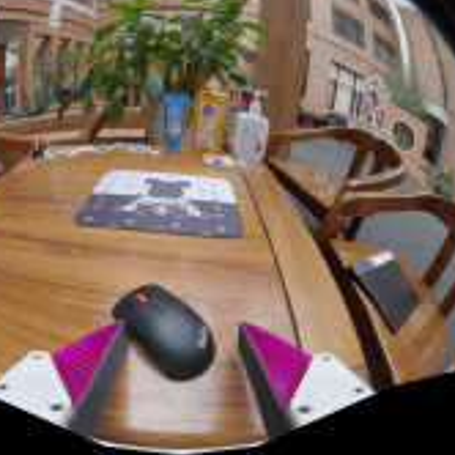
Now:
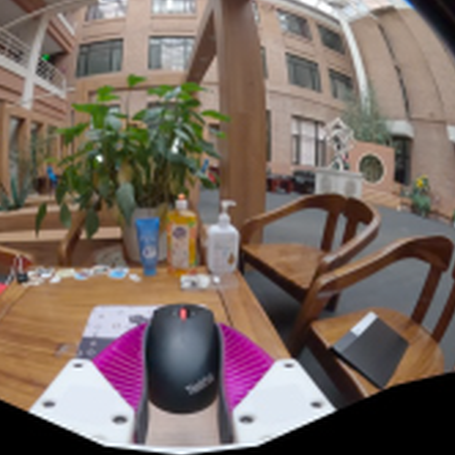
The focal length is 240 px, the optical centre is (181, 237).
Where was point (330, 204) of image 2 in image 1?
[360, 140]
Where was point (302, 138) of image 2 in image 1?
[340, 85]
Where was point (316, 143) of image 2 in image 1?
[353, 94]
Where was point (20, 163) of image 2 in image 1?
[45, 75]
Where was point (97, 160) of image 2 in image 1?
[127, 57]
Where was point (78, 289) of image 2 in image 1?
[94, 159]
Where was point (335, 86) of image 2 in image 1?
[379, 49]
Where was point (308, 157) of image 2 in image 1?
[343, 104]
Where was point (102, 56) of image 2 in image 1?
out of view
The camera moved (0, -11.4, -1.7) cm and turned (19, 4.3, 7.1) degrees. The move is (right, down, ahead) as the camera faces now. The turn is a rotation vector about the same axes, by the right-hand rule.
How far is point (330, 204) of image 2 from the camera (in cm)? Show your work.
In image 1: (360, 140)
Lens distortion: too large to triangulate
Estimated depth: about 129.1 cm
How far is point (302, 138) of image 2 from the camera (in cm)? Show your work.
In image 1: (340, 85)
Lens distortion: too large to triangulate
Estimated depth: about 657.6 cm
